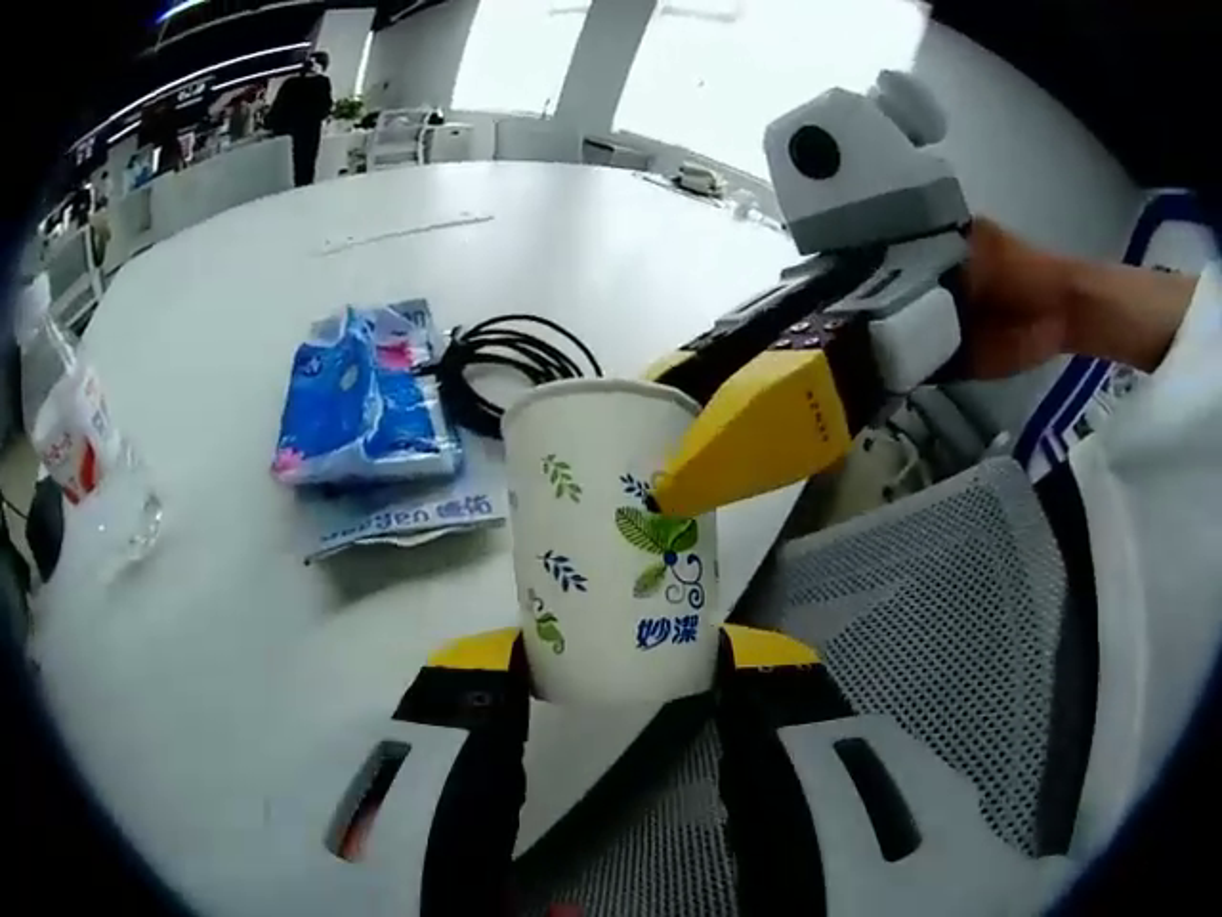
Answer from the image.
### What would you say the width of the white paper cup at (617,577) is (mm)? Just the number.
52

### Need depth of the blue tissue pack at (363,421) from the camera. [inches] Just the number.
6.7

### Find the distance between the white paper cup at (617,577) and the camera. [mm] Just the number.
89

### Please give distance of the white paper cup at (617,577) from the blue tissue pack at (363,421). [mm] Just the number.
158

